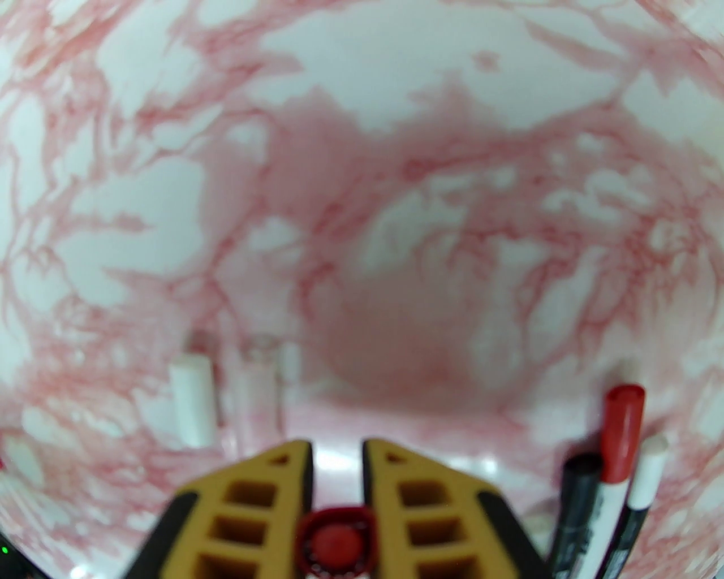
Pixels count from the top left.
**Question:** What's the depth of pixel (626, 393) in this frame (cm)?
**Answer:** 9.6 centimeters

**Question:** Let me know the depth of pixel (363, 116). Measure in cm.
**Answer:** 11.4 centimeters

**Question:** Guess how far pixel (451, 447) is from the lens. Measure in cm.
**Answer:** 11.6 centimeters

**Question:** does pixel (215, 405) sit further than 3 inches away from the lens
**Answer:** Yes

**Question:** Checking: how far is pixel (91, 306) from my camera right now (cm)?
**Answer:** 13.6 centimeters

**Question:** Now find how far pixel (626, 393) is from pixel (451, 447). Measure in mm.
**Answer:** 67 millimeters

